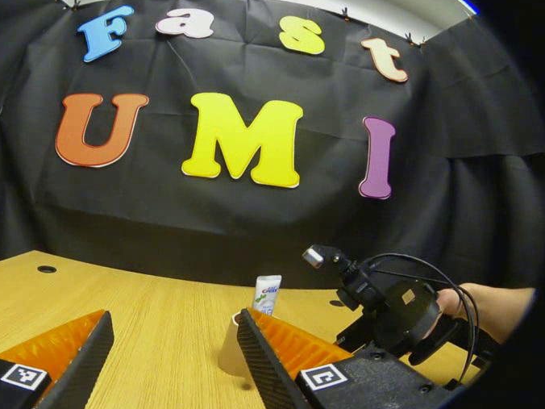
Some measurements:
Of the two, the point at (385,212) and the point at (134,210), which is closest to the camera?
the point at (134,210)
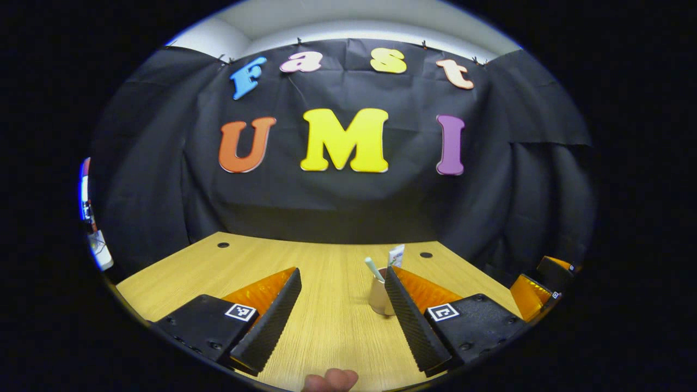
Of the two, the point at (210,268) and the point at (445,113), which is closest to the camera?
the point at (210,268)
